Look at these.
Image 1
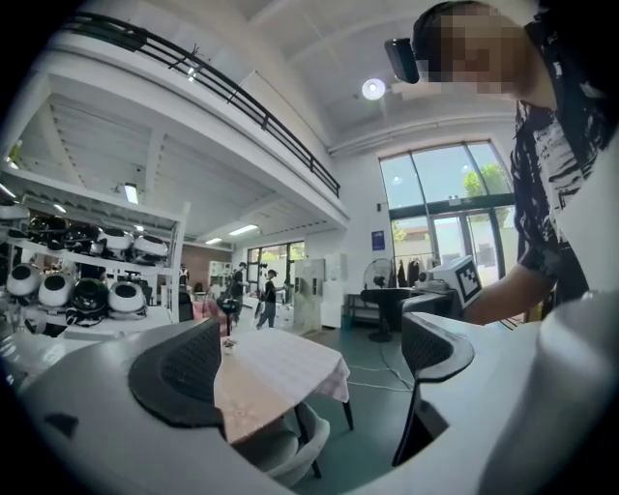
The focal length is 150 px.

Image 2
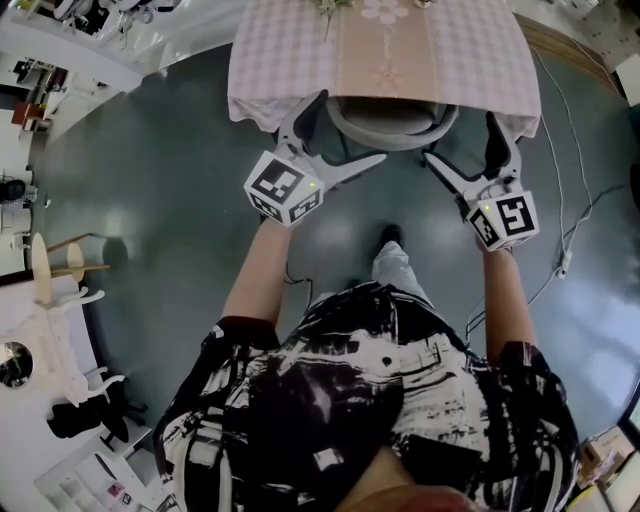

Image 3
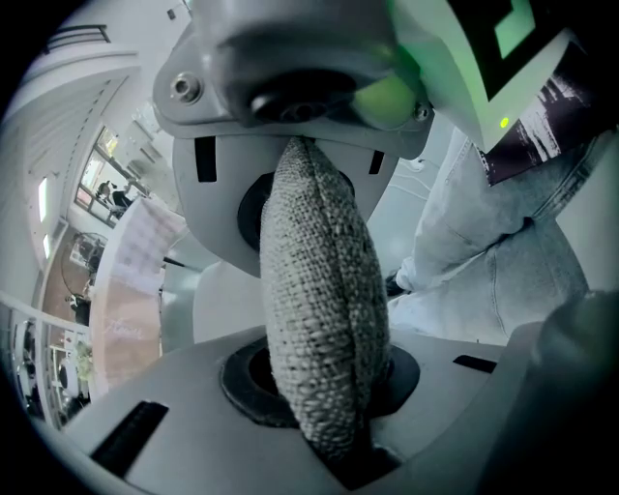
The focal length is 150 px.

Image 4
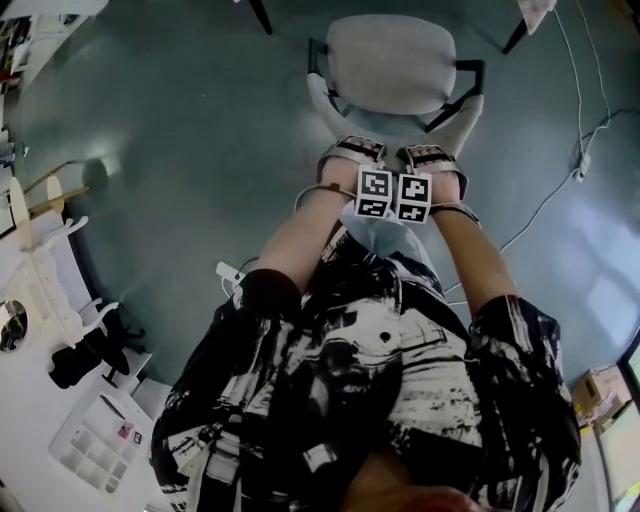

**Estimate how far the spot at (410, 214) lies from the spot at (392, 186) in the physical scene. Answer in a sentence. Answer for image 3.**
The spot at (392, 186) and the spot at (410, 214) are 0.29 meters apart.

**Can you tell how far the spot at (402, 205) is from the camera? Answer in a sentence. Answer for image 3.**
The camera is separated from the spot at (402, 205) by 1.01 meters.

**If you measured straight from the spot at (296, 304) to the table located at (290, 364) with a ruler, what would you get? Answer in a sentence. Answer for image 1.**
The distance from the spot at (296, 304) to the table located at (290, 364) is 3.53 meters.

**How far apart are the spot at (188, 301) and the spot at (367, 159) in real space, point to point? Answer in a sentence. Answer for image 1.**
The distance separating the spot at (188, 301) and the spot at (367, 159) is roughly 5.41 meters.

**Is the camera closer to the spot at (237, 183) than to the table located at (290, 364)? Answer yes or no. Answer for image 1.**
No

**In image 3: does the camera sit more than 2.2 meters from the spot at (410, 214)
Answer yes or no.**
No

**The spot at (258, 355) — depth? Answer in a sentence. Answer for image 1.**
The depth of the spot at (258, 355) is 0.66 meters.

